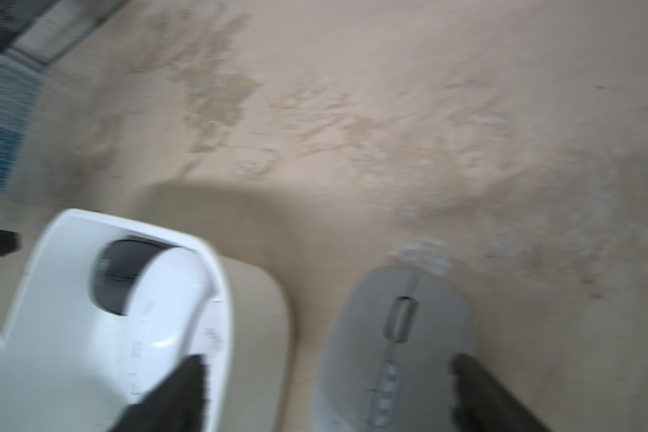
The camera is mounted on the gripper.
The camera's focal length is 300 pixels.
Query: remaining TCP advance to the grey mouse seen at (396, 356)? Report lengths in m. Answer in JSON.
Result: {"value_m": 0.022}
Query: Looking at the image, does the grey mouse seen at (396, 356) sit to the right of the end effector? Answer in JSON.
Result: {"value": true}
